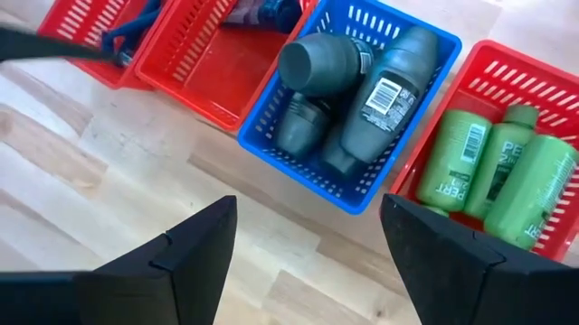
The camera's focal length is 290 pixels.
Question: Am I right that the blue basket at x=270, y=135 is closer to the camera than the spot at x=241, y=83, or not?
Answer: Yep

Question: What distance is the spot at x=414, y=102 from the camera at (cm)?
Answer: 20.7 cm

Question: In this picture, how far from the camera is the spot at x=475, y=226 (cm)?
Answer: 24.4 cm

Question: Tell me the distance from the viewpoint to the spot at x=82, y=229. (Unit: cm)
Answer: 31.4 cm

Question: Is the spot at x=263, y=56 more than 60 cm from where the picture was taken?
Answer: Nope

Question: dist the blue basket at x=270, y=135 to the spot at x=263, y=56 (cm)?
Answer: 9.4 cm

